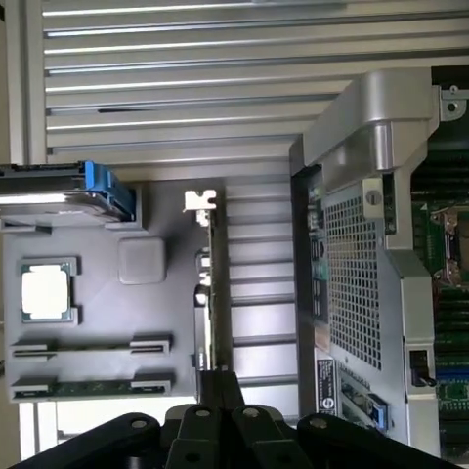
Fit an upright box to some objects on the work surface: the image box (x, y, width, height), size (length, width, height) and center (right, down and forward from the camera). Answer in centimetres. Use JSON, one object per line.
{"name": "silver computer case", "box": [293, 68, 148, 386], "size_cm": [20.7, 4.4, 16.7], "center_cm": [9.0, 1.8, 30.1]}

